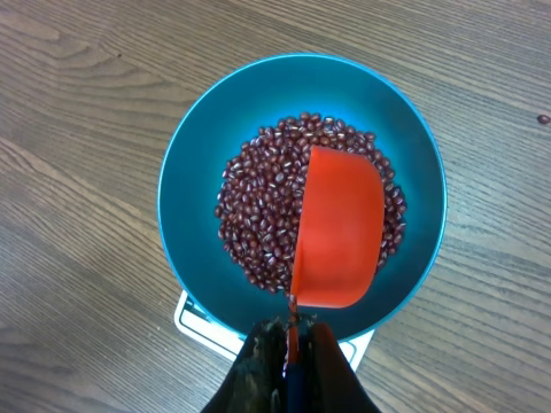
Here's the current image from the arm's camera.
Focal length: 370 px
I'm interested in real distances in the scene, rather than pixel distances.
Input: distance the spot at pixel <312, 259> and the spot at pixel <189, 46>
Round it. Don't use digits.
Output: Thirty centimetres
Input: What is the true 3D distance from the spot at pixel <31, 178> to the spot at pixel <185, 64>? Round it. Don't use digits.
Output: Nineteen centimetres
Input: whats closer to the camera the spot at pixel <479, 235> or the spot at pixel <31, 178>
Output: The spot at pixel <479, 235>
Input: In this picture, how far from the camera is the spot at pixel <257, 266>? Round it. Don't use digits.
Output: Twenty-six centimetres
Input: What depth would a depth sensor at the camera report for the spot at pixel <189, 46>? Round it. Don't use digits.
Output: Thirty-five centimetres
